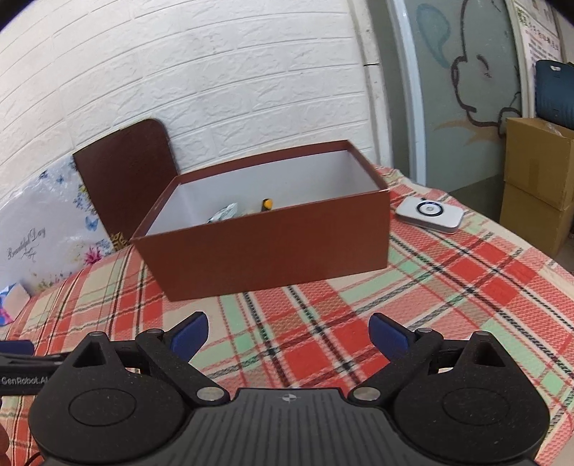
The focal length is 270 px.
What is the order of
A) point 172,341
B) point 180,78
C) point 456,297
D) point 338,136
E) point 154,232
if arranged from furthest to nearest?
1. point 338,136
2. point 180,78
3. point 154,232
4. point 456,297
5. point 172,341

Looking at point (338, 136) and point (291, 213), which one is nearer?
point (291, 213)

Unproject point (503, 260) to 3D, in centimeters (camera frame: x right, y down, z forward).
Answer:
(25.2, 1.0, 24.2)

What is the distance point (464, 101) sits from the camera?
63.3 cm

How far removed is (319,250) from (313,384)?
5.36 inches

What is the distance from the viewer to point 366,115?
1.935 ft

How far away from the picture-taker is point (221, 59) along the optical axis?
0.426m

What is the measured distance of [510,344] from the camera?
0.530ft

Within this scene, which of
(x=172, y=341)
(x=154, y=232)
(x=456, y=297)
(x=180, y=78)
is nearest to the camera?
(x=172, y=341)

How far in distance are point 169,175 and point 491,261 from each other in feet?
1.833

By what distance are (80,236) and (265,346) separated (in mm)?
508

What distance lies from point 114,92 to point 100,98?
0.033m

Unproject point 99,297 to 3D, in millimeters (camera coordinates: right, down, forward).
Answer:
(-328, 78, 367)

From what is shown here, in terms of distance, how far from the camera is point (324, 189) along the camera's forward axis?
0.423 metres

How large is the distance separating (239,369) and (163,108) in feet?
1.628

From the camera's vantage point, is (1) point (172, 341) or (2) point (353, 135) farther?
(2) point (353, 135)

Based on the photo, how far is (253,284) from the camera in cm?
30.6

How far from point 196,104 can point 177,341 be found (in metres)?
0.515

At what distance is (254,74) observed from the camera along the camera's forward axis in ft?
1.527

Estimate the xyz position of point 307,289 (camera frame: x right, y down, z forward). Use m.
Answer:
(0.019, 0.042, 0.300)

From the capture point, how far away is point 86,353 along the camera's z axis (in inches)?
2.55

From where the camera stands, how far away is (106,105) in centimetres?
38.2

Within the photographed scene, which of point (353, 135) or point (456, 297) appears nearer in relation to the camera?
point (456, 297)
